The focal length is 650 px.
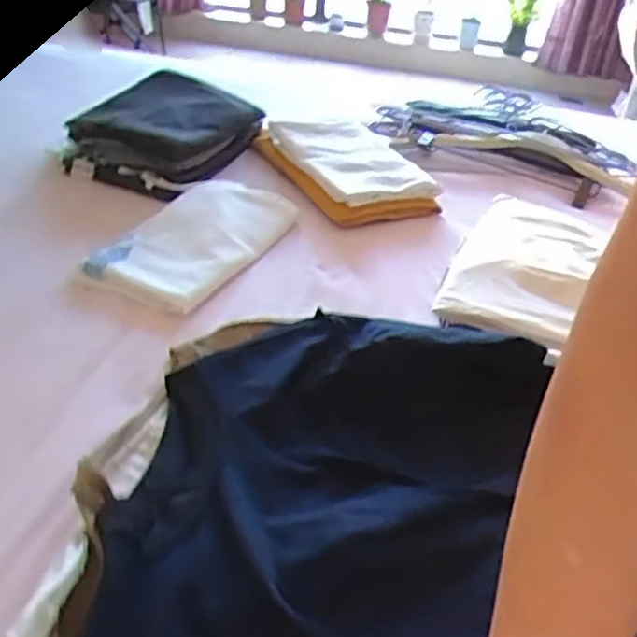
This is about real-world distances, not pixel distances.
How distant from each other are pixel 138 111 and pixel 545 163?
61.4 cm

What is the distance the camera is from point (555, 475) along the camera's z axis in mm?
282

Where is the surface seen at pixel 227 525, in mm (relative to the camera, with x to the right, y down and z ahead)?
(-63, 142, 447)

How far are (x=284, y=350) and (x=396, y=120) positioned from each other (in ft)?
2.275

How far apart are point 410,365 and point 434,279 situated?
8.62 inches

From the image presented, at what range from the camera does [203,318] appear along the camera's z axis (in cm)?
62.6

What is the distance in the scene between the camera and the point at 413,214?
86.3cm

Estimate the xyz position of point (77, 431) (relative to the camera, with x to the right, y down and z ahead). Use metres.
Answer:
(-0.195, 0.092, 0.527)

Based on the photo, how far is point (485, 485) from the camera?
0.472 meters

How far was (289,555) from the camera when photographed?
16.42 inches

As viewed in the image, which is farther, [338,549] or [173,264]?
[173,264]

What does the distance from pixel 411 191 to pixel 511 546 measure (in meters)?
0.633

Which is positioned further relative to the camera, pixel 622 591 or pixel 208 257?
pixel 208 257

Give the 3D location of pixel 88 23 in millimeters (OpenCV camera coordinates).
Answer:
(-813, -1041, 2301)

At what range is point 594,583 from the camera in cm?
26.4

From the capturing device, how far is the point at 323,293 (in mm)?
692

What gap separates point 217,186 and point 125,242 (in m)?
0.149

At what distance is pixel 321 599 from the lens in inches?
15.81

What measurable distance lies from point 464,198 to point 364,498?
562 millimetres

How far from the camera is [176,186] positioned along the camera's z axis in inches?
33.05

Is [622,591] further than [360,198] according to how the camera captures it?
No

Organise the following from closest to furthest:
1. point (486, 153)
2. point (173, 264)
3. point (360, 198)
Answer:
1. point (173, 264)
2. point (360, 198)
3. point (486, 153)

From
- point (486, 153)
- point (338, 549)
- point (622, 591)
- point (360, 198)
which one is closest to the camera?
point (622, 591)
